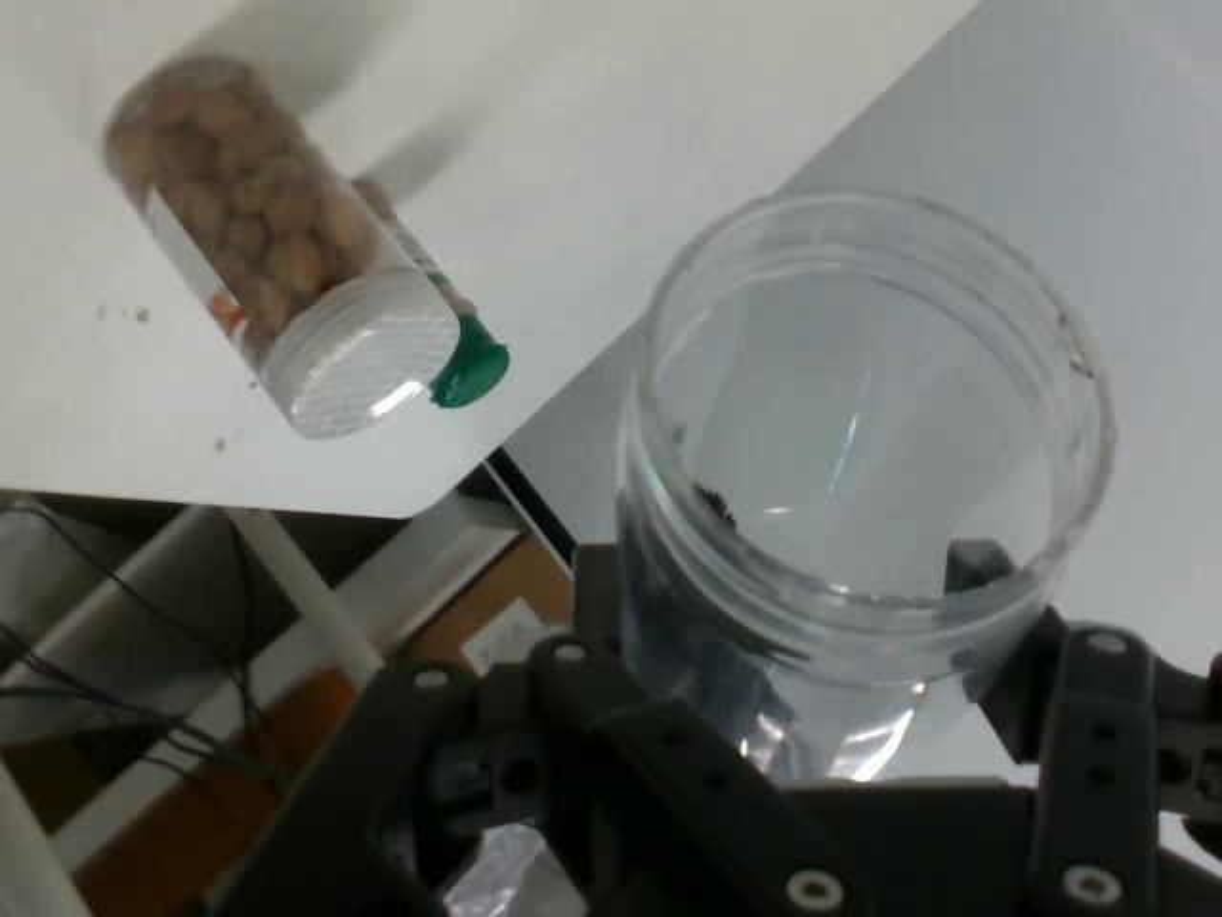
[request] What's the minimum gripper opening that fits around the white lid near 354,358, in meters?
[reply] 0.061 m.
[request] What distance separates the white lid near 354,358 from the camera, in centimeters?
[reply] 36.3 cm.
